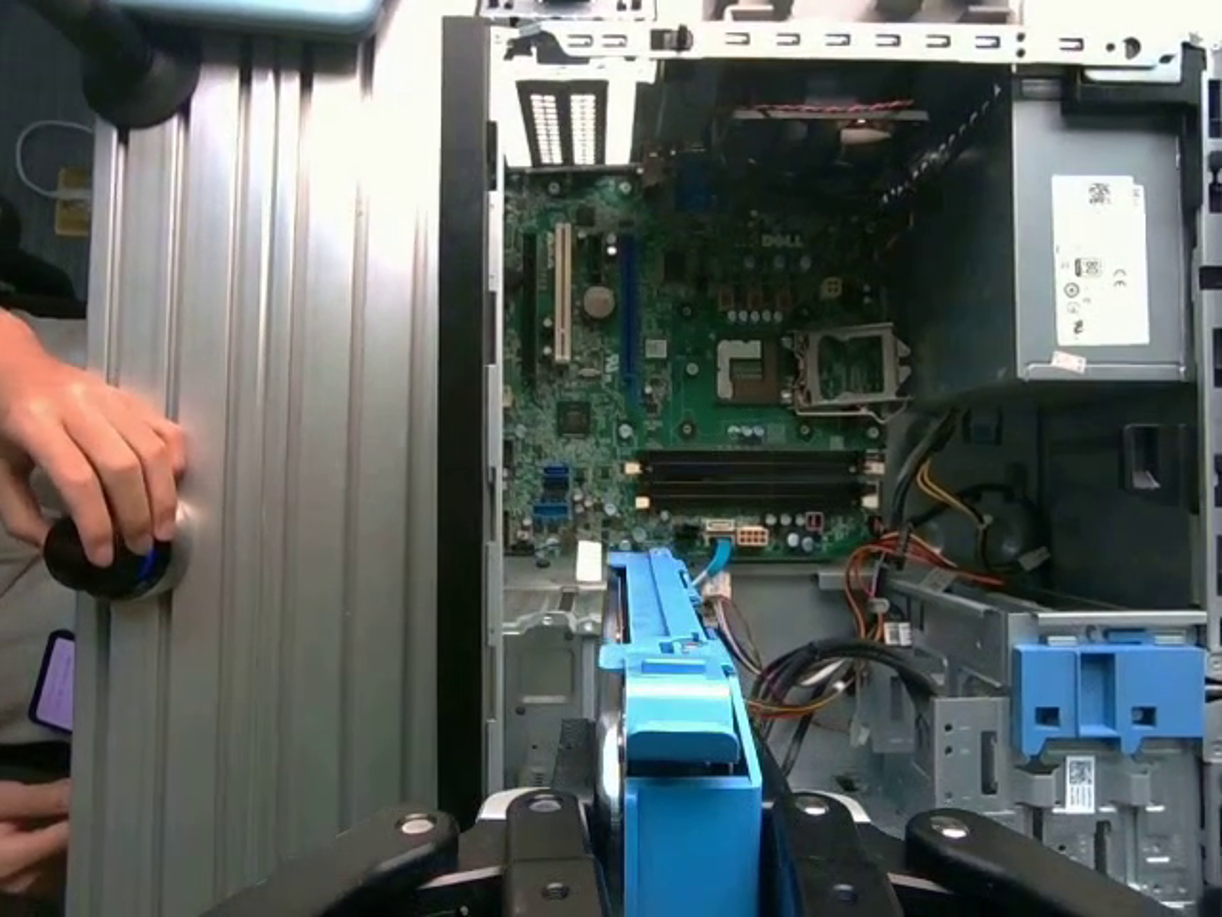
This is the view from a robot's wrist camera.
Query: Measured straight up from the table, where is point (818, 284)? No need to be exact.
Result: 16 mm
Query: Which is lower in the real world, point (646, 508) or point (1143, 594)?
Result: Point (646, 508)
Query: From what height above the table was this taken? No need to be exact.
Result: 490 mm
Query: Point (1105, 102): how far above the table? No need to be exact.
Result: 160 mm
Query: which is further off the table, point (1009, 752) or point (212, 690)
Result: Point (1009, 752)
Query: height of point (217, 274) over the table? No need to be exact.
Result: 0 mm
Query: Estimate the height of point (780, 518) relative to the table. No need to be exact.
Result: 18 mm
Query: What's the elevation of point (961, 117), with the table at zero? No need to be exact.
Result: 114 mm
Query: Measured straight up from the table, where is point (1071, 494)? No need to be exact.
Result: 36 mm
